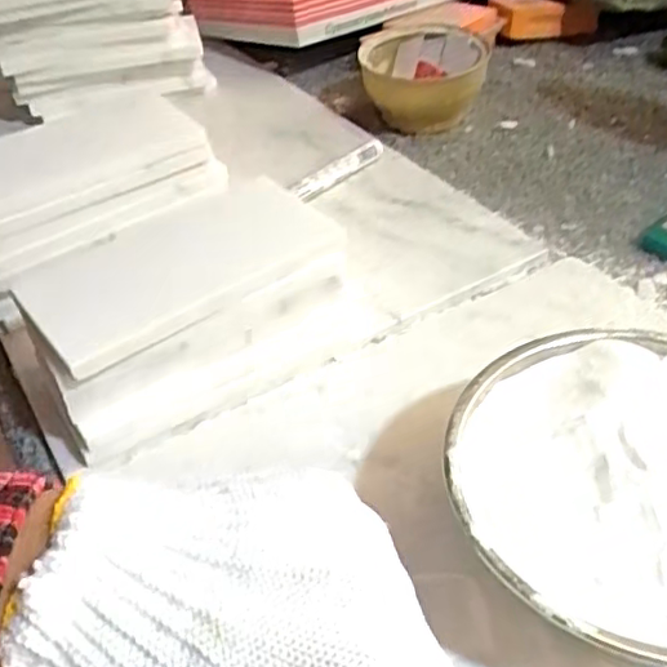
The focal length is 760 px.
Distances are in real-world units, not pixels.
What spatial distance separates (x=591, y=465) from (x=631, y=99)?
0.452 meters

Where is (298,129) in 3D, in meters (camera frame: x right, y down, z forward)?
(-0.030, -0.172, 0.641)

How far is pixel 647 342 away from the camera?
0.334 m

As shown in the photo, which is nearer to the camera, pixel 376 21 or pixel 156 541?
pixel 156 541

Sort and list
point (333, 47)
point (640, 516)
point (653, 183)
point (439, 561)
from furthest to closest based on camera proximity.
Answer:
point (333, 47)
point (653, 183)
point (439, 561)
point (640, 516)

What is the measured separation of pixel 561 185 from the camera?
1.750 ft

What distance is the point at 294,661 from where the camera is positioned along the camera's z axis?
0.577ft

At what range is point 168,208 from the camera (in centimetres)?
44.7

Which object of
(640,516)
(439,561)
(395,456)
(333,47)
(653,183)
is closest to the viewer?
(640,516)

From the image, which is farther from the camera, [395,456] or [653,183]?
[653,183]

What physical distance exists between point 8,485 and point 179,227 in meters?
0.240

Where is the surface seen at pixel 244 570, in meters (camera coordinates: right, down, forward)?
(-0.022, 0.060, 0.190)

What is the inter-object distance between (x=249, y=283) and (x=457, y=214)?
0.190 m

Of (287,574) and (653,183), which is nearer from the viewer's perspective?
(287,574)

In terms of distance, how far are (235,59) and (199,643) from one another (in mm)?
665

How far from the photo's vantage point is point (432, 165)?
1.834 ft

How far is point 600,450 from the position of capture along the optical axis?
28.6 centimetres

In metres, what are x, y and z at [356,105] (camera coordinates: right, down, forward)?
(0.020, -0.194, 0.643)

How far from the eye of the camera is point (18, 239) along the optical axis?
0.407m

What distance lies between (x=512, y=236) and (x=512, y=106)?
0.195 metres

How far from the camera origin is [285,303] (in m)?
0.377

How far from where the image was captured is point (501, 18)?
70.7cm

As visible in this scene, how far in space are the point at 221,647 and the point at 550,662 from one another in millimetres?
150
